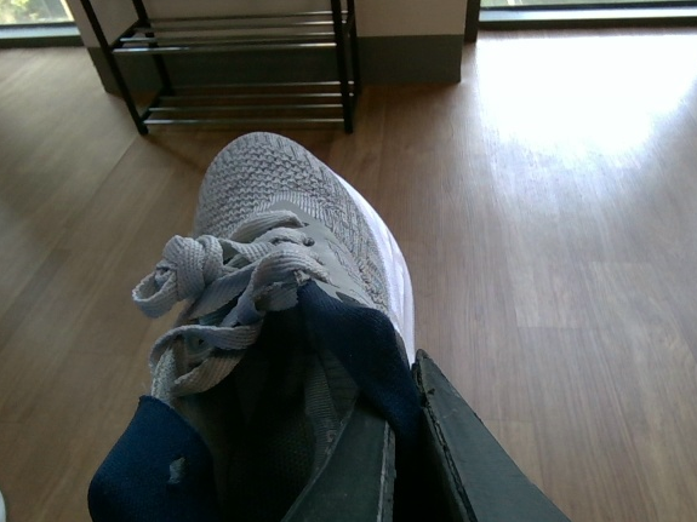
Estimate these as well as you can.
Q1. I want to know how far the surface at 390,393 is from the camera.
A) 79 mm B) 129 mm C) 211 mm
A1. A) 79 mm

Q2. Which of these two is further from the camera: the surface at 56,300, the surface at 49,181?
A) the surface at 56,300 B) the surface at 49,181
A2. B) the surface at 49,181

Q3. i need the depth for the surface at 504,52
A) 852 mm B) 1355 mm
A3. B) 1355 mm

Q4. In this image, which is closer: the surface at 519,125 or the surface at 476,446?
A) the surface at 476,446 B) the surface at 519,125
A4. A) the surface at 476,446

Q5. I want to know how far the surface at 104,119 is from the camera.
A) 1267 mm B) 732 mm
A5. A) 1267 mm

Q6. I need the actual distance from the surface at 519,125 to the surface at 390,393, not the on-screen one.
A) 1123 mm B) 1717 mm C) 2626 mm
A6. A) 1123 mm

